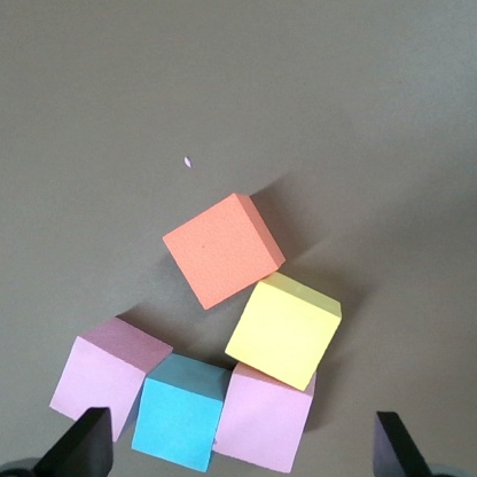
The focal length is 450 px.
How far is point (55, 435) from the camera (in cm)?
40.6
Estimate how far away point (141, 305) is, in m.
0.380
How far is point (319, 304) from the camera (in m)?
0.313
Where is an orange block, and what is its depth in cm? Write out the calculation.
Pixel: (224, 250)
Edge pixels: (203, 212), (246, 285)
Apparent size = √((246 - 203)² + (285 - 212)²) = 85 px
True size ≈ 5.7 cm
Distance = focal length × true size / apparent size = 450 × 5.7 / 85 = 30.2 cm
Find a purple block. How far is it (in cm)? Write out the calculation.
Pixel: (111, 359)
Edge pixels: (70, 355), (138, 391)
Apparent size = √((138 - 70)² + (391 - 355)²) = 77 px
True size ≈ 5.9 cm
Distance = focal length × true size / apparent size = 450 × 5.9 / 77 = 34.5 cm
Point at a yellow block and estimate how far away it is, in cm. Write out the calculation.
Pixel: (289, 321)
Edge pixels: (244, 309), (325, 349)
Apparent size = √((325 - 244)² + (349 - 309)²) = 90 px
True size ≈ 6.2 cm
Distance = focal length × true size / apparent size = 450 × 6.2 / 90 = 31.0 cm
